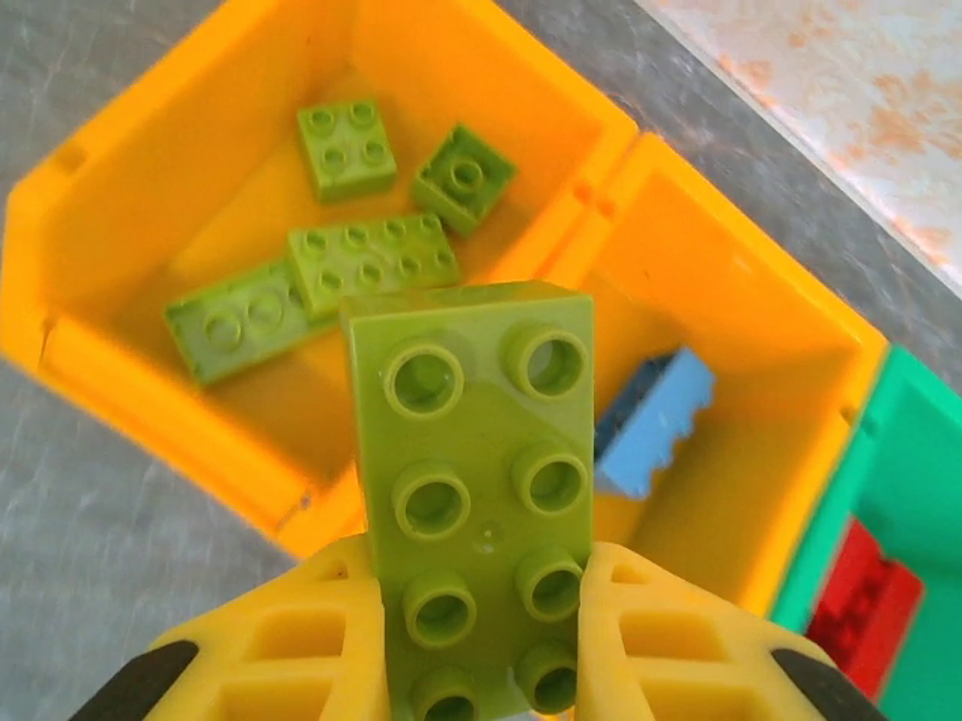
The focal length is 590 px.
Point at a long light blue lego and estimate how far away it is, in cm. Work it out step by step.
Position in the image: (653, 413)
Edge pixels: (600, 490), (695, 357)
Size in the image = sqrt((695 - 600)**2 + (490 - 357)**2) = 163 px
Actual size ~ 6.7 cm
Distance from the camera = focal length * actual size / size in the image = 590 * 6.7 / 163 = 24.3 cm
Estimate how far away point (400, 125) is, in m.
0.253
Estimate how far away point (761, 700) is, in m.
0.055
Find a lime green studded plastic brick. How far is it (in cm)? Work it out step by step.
Position in the image: (475, 374)
Edge pixels: (367, 510), (592, 493)
Size in the image = sqrt((592 - 367)**2 + (510 - 493)**2) = 226 px
Actual size ~ 2.9 cm
Distance from the camera = focal length * actual size / size in the image = 590 * 2.9 / 226 = 7.6 cm
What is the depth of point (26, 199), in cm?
14.8
